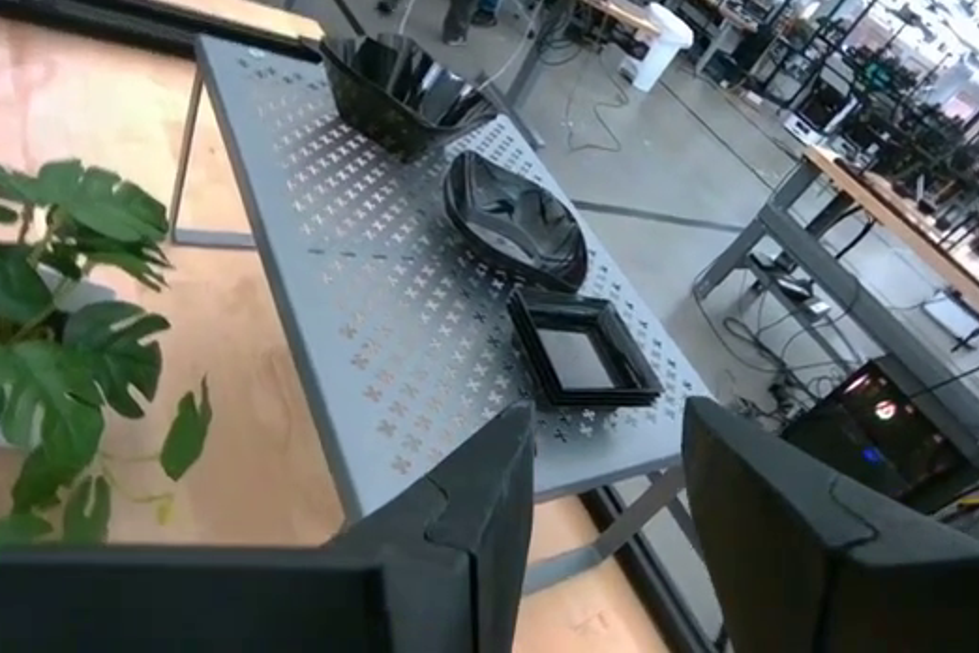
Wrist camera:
Q: The square plate @ [589, 368] — how far ahead of the fingertips along the approach axis? Answer in a sentence.
A: The remaining forward travel before the fingers are even with the square plate @ [589, 368] is 17.4 centimetres.
Q: how much further forward from fingertips to the dark wavy plate @ [518, 227]
Answer in a sentence.
A: The approach depth from the fingertips to the dark wavy plate @ [518, 227] is about 23.4 centimetres.
Q: Please say if the dark wavy plate @ [518, 227] is on the left or right of the tool. Answer in a sentence.
A: Horizontally, the dark wavy plate @ [518, 227] is offset from the gripper to the left.
Q: How big is the sideways gap from the hand to the plant @ [47, 364], and which way? Answer in a sentence.
A: The side offset from the fingertips to the plant @ [47, 364] works out to 20.5 centimetres to the left.
